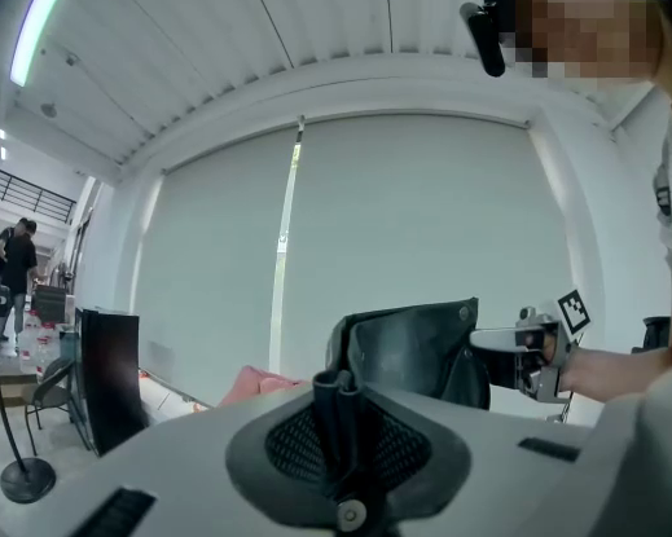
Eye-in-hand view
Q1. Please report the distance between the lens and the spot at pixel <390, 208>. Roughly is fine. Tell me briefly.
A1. Roughly 108 centimetres.

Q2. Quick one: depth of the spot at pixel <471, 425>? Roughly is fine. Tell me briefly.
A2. I'd estimate 5 centimetres.

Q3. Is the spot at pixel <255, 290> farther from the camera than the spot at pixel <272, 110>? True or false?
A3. False.

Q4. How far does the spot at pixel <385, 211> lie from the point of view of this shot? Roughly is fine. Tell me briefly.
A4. About 108 centimetres.

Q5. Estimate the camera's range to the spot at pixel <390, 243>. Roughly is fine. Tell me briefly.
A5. Somewhere near 103 centimetres.

